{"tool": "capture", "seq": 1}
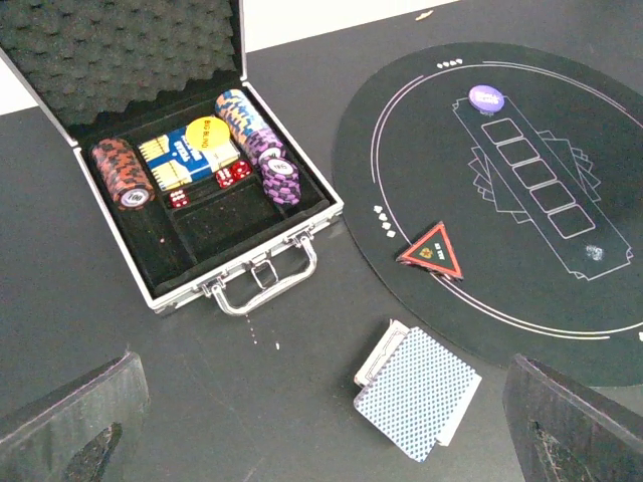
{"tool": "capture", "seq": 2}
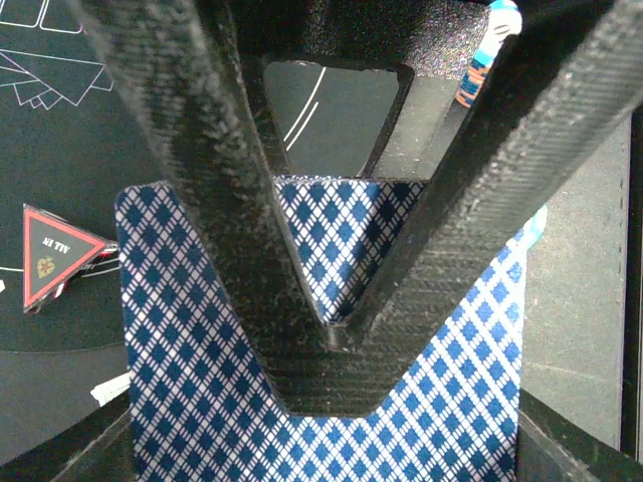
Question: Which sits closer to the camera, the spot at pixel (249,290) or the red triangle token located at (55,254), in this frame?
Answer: That would be the spot at pixel (249,290).

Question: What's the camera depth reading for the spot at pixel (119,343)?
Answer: It's 238 millimeters away.

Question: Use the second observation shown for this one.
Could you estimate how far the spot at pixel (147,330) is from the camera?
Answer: 62 millimeters, roughly.

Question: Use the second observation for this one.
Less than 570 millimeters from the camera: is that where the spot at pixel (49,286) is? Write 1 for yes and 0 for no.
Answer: 1

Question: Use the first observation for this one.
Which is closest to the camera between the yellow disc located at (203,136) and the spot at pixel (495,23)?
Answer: Going with the yellow disc located at (203,136).

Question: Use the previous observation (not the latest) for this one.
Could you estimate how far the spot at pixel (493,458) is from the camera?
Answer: The depth is 328 millimeters.

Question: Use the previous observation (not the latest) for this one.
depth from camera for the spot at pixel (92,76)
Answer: About 370 millimeters from the camera.

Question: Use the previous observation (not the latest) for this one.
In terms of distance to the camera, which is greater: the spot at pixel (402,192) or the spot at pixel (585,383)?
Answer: The spot at pixel (402,192) sits farther back.

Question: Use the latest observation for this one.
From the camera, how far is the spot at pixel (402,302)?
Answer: About 53 millimeters from the camera.

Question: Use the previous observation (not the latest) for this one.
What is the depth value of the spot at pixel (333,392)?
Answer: Its depth is about 346 millimeters.

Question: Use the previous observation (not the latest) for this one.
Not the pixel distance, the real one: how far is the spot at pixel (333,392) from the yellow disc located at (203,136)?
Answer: roughly 298 millimeters

